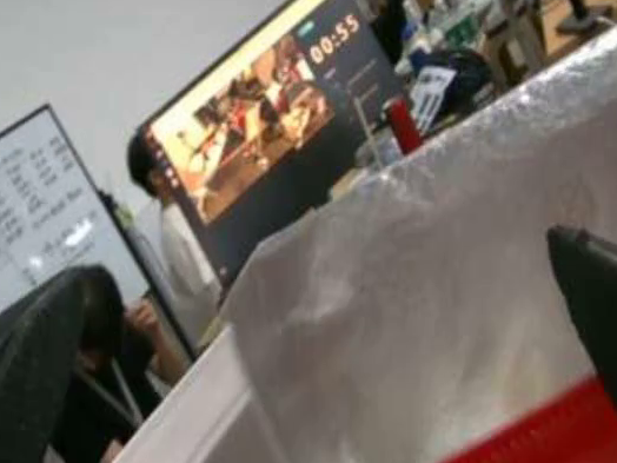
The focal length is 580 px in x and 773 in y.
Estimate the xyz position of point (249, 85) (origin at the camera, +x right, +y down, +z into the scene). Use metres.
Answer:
(-0.153, -0.278, 1.452)

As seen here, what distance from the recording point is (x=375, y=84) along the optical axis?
1.542m

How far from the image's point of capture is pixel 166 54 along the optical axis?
352.2 centimetres

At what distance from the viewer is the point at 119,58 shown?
3.248 meters

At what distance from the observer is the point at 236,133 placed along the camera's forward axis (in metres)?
1.427

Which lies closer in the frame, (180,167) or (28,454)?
(28,454)

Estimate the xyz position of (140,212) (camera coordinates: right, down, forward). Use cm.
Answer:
(-90.8, -7.6, 304.6)

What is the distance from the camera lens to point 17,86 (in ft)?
8.958

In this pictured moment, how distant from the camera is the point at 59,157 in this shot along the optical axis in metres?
2.775

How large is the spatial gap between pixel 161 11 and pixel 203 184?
98.15 inches

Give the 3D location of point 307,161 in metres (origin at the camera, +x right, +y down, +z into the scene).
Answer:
(-0.004, -0.133, 1.473)

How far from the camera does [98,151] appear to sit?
2975 millimetres

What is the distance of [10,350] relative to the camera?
8.7 cm

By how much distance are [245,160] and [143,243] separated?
1.766 meters

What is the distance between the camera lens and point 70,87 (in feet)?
9.670

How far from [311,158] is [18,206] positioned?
172.3cm

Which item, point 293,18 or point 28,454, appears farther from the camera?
point 293,18

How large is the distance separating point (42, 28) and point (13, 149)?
1.985 feet

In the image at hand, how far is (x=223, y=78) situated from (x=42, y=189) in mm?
1633

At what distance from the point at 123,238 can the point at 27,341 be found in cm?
300.2

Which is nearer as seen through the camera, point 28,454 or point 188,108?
point 28,454
